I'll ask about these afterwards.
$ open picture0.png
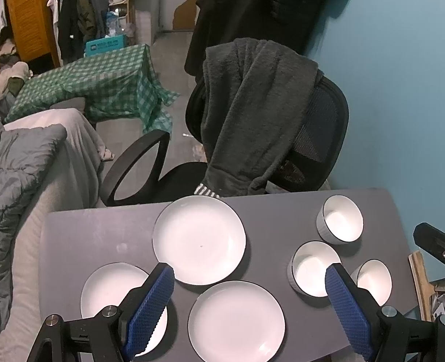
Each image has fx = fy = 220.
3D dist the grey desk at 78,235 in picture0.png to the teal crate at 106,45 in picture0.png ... 1664 mm
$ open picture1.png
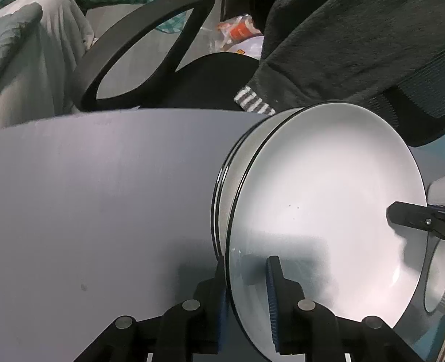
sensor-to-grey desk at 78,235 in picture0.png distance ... 375 mm
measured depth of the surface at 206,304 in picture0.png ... 323 mm
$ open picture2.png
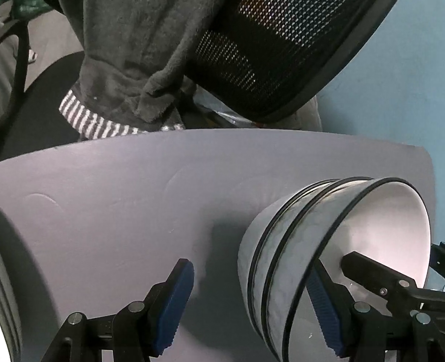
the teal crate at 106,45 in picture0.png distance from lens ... 1355 mm
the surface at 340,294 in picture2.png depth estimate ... 72 mm
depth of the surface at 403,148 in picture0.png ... 446 mm
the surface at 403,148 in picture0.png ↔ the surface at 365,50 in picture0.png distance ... 344 mm
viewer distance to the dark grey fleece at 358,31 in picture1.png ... 254 mm
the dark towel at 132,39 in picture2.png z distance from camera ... 226 mm
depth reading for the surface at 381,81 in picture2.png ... 288 mm
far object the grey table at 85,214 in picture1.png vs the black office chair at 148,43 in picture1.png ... the black office chair
